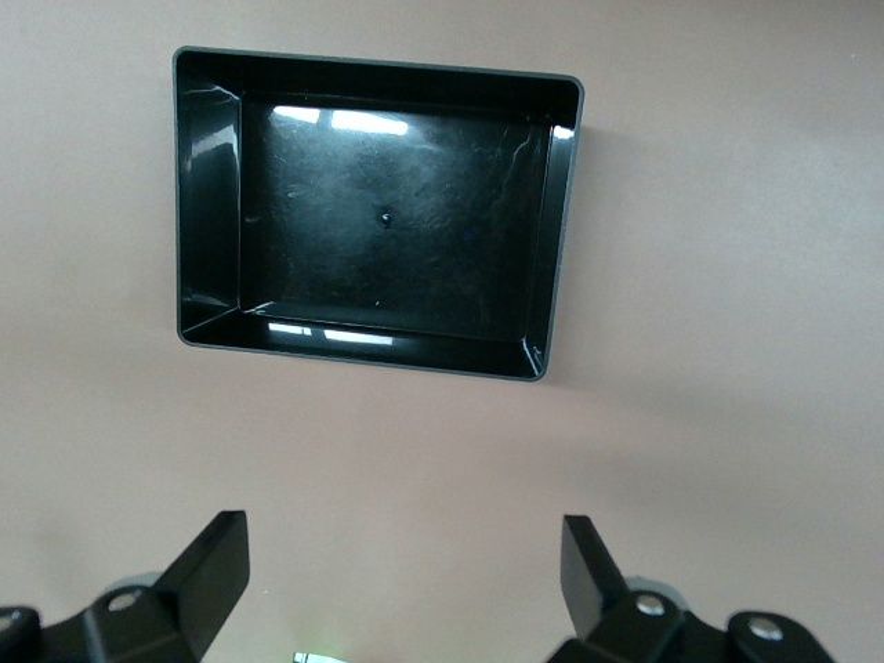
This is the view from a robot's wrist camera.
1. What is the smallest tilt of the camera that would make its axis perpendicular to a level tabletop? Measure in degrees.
13
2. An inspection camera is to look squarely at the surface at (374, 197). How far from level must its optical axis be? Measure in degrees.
90
